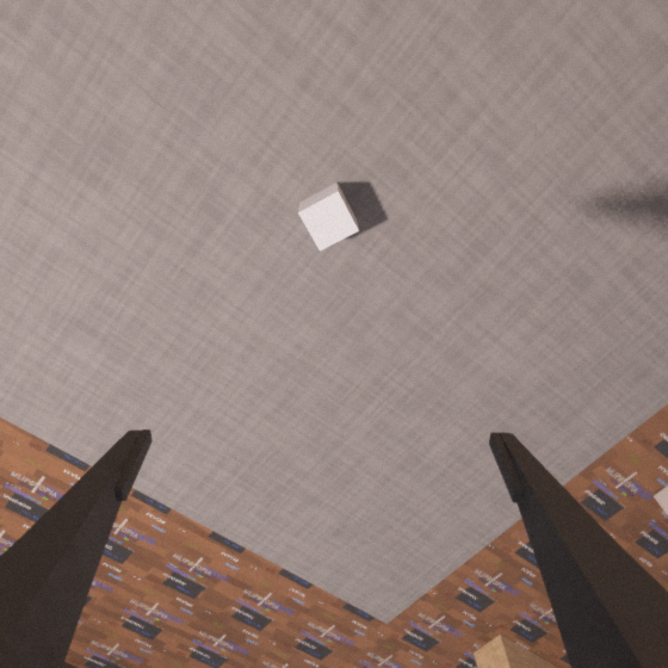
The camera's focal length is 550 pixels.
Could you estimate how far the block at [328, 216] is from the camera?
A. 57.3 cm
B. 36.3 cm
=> B. 36.3 cm
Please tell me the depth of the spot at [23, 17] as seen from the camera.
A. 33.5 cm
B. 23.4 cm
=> A. 33.5 cm
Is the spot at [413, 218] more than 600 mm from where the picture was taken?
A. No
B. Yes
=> A. No
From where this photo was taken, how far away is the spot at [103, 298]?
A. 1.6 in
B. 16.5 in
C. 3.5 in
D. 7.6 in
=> B. 16.5 in
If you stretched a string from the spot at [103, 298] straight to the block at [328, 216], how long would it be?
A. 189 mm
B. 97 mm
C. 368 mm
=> A. 189 mm
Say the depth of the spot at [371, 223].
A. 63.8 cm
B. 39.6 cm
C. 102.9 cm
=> B. 39.6 cm
